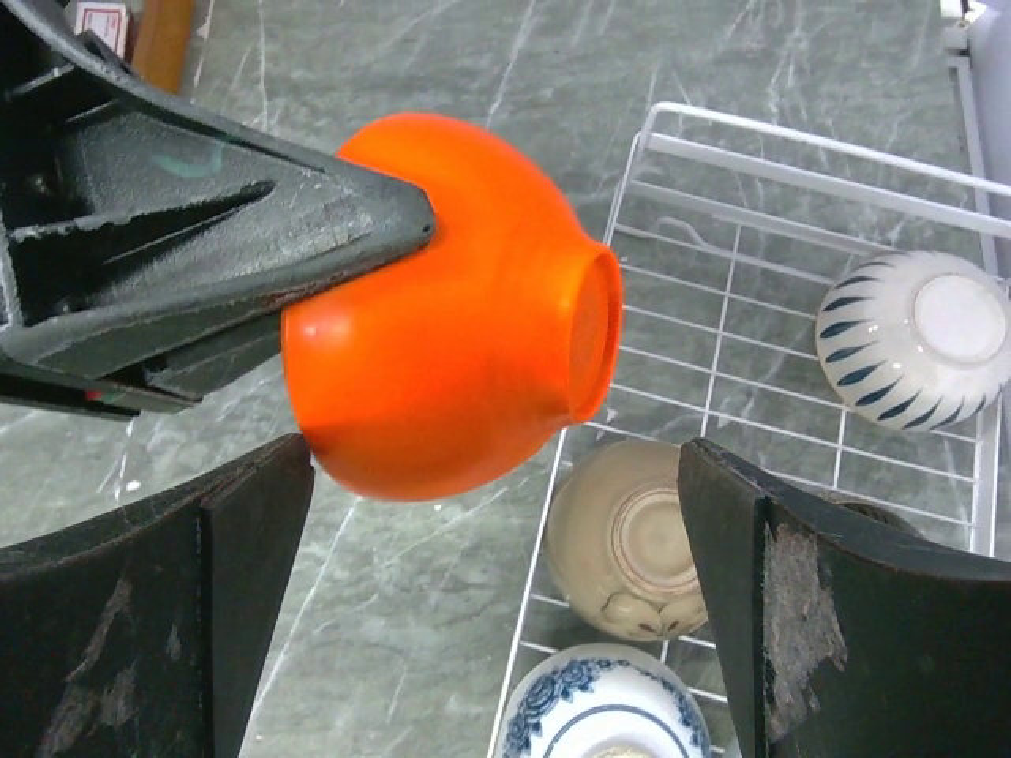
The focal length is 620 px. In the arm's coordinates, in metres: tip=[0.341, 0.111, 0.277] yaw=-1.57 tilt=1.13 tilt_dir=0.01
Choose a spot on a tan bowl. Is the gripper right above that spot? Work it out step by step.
Tan bowl: at (616, 540)
Spot straight below the gripper: (504, 445)
Error right in the image ≈ 0.051 m
Error up in the image ≈ -0.024 m
Image right, in the arm's axes = (cos(yaw), sin(yaw)) = (cos(-1.57), sin(-1.57)) = (0.001, -1.000)
Image up, in the arm's axes = (-sin(yaw), cos(yaw)) = (1.000, 0.001)
Move = error right × image right + error up × image up = 0.051 × (0.001, -1.000) + (-0.024) × (1.000, 0.001) = (-0.024, -0.051) m
Target = tip + move = (0.341, 0.111) + (-0.024, -0.051) = (0.317, 0.060) m
Length of the move = √((-0.024)² + (-0.051)²) = 0.056 m
Lined up (within 0.02 m)? 0.056 ≥ 0.02, so no
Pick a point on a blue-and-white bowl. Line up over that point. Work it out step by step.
Blue-and-white bowl: at (913, 327)
Spot straight below the gripper: (504, 445)
Error right in the image ≈ 0.222 m
Error up in the image ≈ 0.091 m
Image right, in the arm's axes = (cos(yaw), sin(yaw)) = (cos(-1.57), sin(-1.57)) = (0.001, -1.000)
Image up, in the arm's axes = (-sin(yaw), cos(yaw)) = (1.000, 0.001)
Move = error right × image right + error up × image up = 0.222 × (0.001, -1.000) + 0.091 × (1.000, 0.001) = (0.091, -0.222) m
Target = tip + move = (0.341, 0.111) + (0.091, -0.222) = (0.432, -0.111) m
Length of the move = √(0.091² + (-0.222)²) = 0.240 m
Already lined up (within 0.02 m)? 0.240 ≥ 0.02, so no
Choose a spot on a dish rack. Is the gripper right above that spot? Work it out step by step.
Dish rack: at (738, 220)
Spot straight below the gripper: (504, 445)
Error right in the image ≈ 0.148 m
Error up in the image ≈ 0.182 m
Image right, in the arm's axes = (cos(yaw), sin(yaw)) = (cos(-1.57), sin(-1.57)) = (0.001, -1.000)
Image up, in the arm's axes = (-sin(yaw), cos(yaw)) = (1.000, 0.001)
Move = error right × image right + error up × image up = 0.148 × (0.001, -1.000) + 0.182 × (1.000, 0.001) = (0.182, -0.148) m
Target = tip + move = (0.341, 0.111) + (0.182, -0.148) = (0.523, -0.037) m
Length of the move = √(0.182² + (-0.148)²) = 0.235 m
Lined up (within 0.02 m)? 0.235 ≥ 0.02, so no
